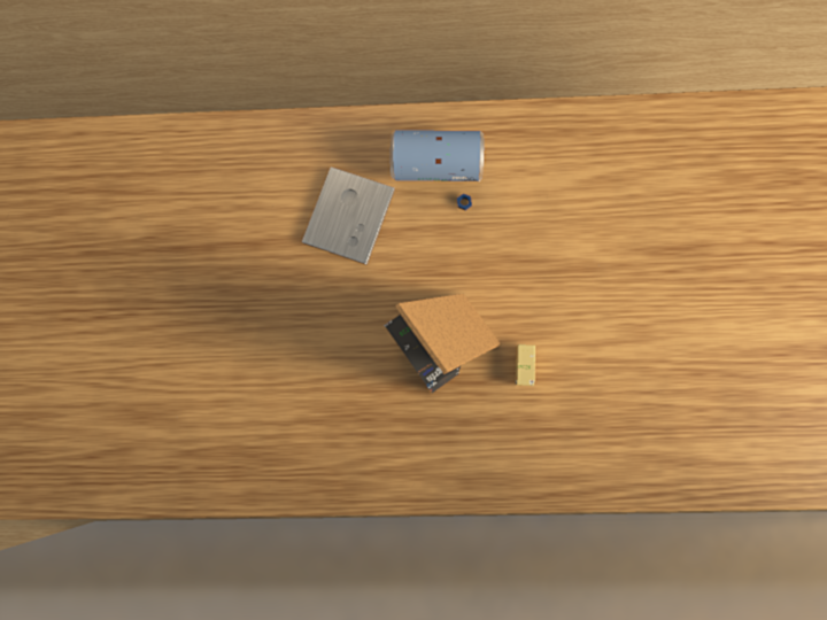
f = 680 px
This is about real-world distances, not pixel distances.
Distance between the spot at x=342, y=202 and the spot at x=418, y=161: 124 millimeters
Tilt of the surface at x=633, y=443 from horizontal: 0°
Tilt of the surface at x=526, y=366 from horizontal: 0°
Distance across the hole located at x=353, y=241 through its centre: 15 millimeters
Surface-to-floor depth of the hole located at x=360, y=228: 3 millimeters
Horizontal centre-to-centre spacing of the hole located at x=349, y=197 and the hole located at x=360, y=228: 47 millimeters
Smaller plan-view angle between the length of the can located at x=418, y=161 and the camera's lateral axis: 2°
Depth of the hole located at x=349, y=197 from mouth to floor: 6 millimeters
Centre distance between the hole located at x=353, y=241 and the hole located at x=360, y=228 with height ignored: 21 millimeters
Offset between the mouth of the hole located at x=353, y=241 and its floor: 5 millimeters
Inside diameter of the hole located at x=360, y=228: 12 millimeters
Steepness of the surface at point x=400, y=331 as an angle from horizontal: 0°
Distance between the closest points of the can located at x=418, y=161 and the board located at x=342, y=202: 11 millimeters
